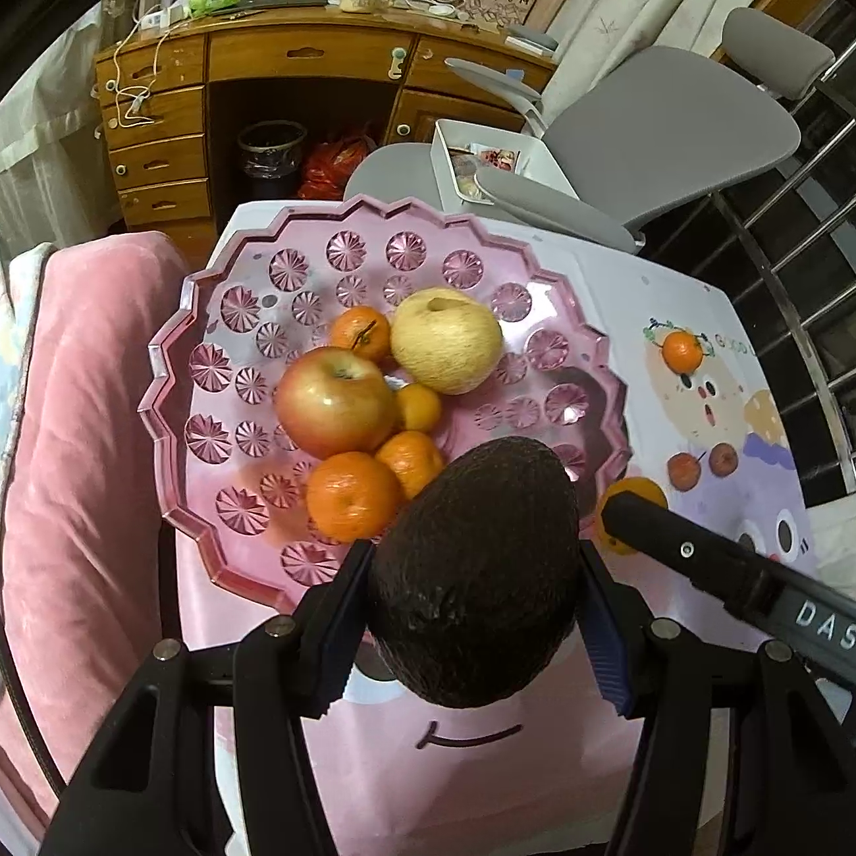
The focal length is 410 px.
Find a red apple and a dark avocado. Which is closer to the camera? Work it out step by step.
Red apple: at (334, 402), depth ~ 19.3 cm
Dark avocado: at (477, 573), depth ~ 8.4 cm
Comparison: 8.4 < 19.3
Closer: dark avocado
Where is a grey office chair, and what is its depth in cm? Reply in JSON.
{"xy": [654, 145], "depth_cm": 47.7}
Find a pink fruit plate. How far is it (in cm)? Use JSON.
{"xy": [205, 409], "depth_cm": 18.4}
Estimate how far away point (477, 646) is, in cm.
8.1
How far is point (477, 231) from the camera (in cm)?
26.3
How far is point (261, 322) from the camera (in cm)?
22.3
